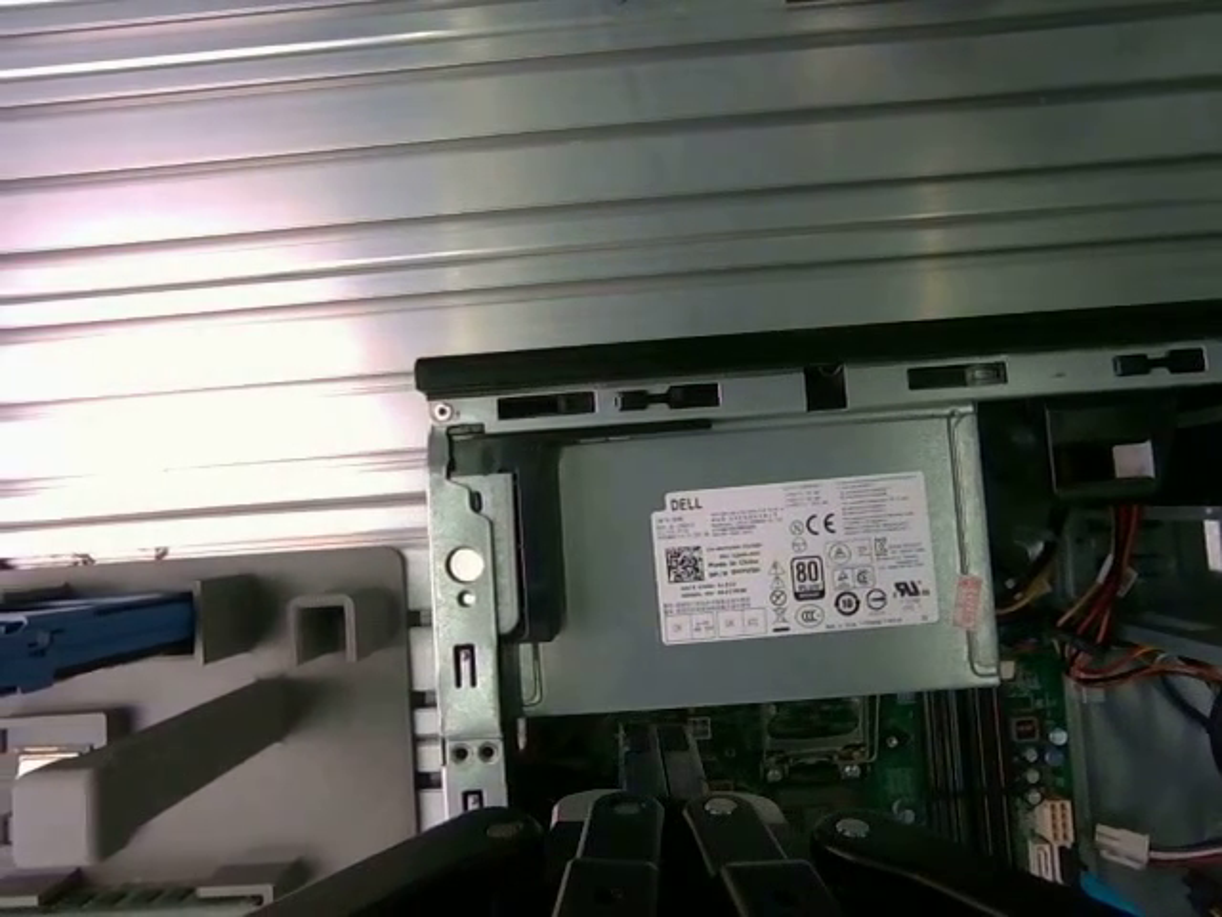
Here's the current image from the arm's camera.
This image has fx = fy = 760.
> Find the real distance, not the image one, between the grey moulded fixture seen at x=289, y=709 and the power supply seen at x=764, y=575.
approx. 27.0 centimeters
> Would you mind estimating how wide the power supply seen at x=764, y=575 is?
approx. 8.0 centimeters
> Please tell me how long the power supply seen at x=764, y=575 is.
approx. 11.9 centimeters
